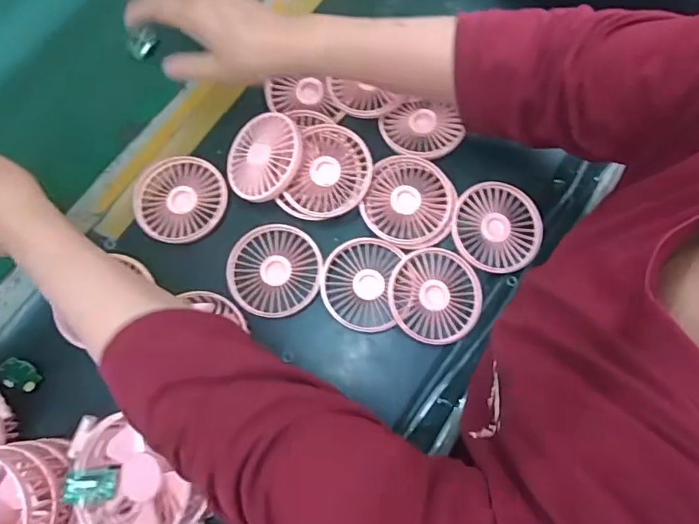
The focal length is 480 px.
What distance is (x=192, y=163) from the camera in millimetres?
499

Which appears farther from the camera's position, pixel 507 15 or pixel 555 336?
pixel 507 15

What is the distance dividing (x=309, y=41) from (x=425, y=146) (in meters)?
0.159

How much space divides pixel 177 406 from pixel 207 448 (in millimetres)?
34

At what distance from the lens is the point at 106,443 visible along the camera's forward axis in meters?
0.361

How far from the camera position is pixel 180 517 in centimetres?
33.1

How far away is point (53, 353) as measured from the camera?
0.465m

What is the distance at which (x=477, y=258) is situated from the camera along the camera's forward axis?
0.445 metres

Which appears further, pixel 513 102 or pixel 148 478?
pixel 513 102

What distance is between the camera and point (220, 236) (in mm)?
482

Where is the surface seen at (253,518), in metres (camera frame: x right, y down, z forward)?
(-0.046, 0.124, 0.239)

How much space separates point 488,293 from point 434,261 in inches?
2.36

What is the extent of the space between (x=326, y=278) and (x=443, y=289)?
11.0 centimetres

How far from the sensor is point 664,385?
0.591ft

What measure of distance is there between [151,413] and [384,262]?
24.9 centimetres

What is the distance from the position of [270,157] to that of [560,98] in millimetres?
257

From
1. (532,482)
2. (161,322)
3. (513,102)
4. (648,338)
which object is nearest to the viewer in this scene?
(532,482)

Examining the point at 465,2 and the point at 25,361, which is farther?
the point at 465,2

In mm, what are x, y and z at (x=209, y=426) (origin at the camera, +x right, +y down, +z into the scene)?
(-74, 88, 266)

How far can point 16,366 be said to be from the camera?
0.441 m

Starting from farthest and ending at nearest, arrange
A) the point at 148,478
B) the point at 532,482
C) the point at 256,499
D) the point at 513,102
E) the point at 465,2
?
the point at 465,2 > the point at 513,102 > the point at 148,478 > the point at 256,499 > the point at 532,482

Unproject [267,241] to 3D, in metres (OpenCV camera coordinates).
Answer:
(-0.078, -0.020, 0.476)

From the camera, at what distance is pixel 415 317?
0.436 metres
